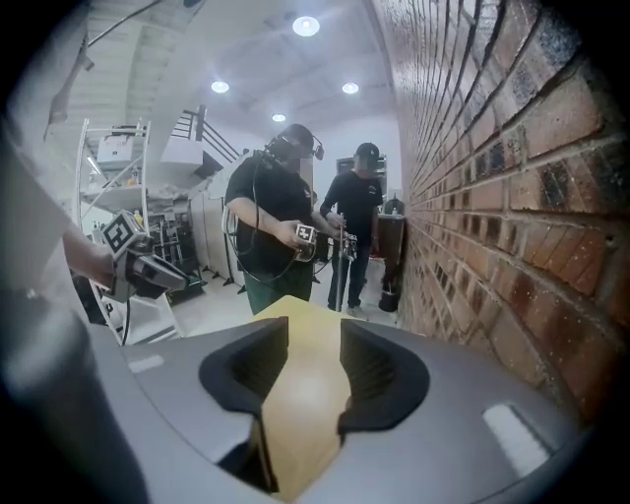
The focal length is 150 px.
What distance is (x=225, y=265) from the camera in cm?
229.6

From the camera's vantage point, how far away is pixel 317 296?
1955 millimetres

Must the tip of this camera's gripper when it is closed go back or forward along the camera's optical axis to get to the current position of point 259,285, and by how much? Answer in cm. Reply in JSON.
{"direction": "forward", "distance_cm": 64.2}

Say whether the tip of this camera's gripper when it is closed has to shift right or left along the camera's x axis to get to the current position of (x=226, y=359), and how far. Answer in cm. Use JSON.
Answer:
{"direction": "left", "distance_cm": 3.1}

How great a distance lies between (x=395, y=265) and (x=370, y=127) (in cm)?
493.8

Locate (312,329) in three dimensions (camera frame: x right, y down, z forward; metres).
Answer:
(-0.007, 0.294, 0.475)

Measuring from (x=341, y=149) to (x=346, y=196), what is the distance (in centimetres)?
478.4

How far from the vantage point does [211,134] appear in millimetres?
3065

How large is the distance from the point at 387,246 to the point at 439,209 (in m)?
1.351

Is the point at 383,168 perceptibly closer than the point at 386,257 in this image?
No

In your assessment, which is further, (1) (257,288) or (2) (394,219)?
(2) (394,219)

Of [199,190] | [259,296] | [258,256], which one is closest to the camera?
[258,256]

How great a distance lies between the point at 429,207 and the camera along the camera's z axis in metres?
0.637

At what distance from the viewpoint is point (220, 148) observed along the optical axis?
133.26 inches

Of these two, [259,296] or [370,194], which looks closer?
[259,296]

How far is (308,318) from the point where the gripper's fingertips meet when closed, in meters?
0.481

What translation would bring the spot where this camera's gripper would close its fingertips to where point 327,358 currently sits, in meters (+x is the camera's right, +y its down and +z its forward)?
(0.043, 0.268, 0.250)

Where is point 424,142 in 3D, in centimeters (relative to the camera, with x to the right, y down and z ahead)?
(64.4, -60.0, 64.5)

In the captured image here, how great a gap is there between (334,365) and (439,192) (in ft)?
2.327

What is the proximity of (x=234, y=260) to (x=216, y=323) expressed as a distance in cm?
98.3

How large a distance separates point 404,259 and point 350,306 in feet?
2.993

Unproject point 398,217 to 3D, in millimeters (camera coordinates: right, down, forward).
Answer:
(1054, -350, 1713)

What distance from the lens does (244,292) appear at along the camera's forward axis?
6.630 feet

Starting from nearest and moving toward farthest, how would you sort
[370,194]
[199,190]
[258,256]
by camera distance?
1. [258,256]
2. [370,194]
3. [199,190]

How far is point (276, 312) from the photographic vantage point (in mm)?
560

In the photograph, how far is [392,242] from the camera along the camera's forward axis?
173.1 centimetres

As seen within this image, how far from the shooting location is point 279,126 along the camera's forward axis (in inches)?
198.51
